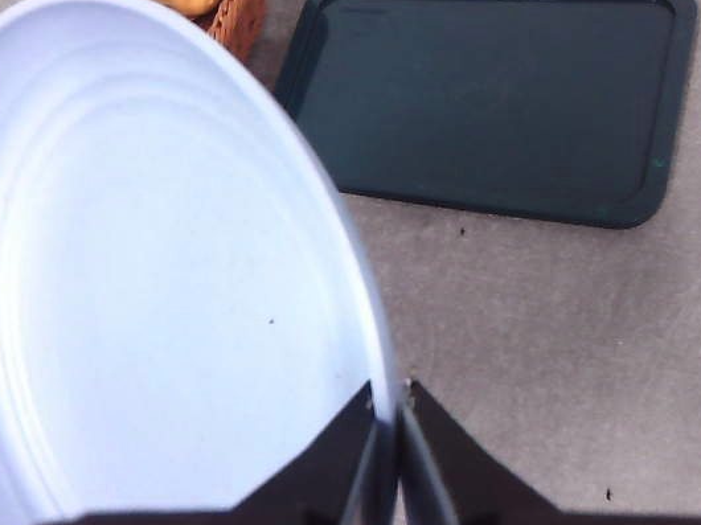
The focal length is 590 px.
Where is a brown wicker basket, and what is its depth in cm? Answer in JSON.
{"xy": [236, 24], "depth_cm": 39.5}
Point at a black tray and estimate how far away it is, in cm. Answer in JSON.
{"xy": [508, 98], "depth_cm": 38.5}
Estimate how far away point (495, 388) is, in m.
0.334
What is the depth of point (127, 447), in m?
0.192
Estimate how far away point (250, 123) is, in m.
0.142
